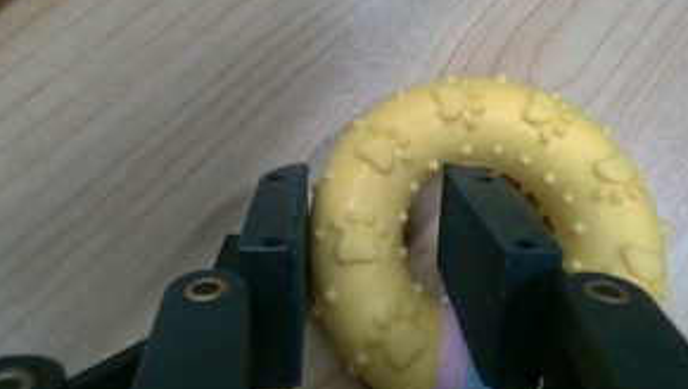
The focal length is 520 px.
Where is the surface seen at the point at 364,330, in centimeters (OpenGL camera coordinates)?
(0.3, -2.2, -8.4)

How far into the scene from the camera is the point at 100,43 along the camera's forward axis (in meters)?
0.12

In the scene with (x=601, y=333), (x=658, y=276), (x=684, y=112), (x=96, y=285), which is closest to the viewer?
(x=601, y=333)

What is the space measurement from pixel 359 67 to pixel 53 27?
74 millimetres

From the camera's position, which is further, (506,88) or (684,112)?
(684,112)

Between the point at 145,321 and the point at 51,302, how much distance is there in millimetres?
20

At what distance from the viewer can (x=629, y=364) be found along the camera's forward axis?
0.184ft

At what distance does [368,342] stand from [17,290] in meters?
0.07

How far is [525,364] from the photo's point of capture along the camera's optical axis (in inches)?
2.97

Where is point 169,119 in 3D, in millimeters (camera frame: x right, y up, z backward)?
(-40, 17, -116)

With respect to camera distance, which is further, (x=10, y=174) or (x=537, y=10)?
(x=537, y=10)

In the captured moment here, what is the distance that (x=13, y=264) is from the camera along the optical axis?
10.6cm

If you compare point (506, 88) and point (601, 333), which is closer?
point (601, 333)

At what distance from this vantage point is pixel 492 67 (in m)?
0.13

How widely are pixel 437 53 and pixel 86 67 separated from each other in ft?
0.28

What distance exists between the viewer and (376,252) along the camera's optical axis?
87 mm

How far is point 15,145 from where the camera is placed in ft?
0.37

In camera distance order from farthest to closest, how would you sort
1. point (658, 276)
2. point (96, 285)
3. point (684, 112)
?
point (684, 112) > point (96, 285) > point (658, 276)

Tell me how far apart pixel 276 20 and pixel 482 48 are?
0.05 metres

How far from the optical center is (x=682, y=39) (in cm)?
13.3

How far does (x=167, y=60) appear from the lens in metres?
0.12

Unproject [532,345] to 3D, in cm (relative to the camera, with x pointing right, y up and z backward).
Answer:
(2.7, -2.1, -7.4)

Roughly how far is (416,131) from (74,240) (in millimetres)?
76
